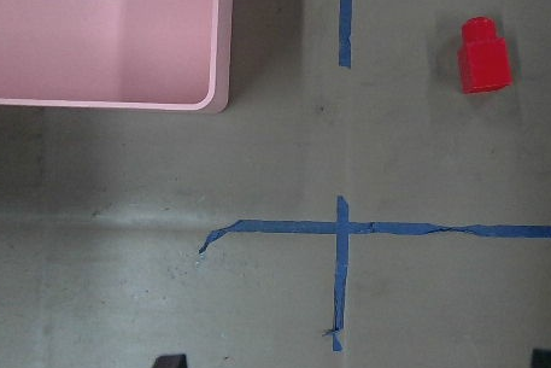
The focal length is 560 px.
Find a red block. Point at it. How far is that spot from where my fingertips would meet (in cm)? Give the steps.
Where the fingertips would meet: at (355, 364), depth ~ 16.0 cm
Red block: at (481, 57), depth ~ 43.6 cm
Ahead = object depth - fingertip depth = 43.6 - 16.0 = 27.6 cm
Right of the fingertips ~ 11.8 cm
Down from the fingertips ~ -14.0 cm
Total distance = sqrt(ahead**2 + right**2 + down**2) = sqrt(27.6**2 + 11.8**2 + (-14.0)**2) = 33.1 cm
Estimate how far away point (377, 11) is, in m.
0.470
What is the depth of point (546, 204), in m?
0.463
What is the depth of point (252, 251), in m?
0.467
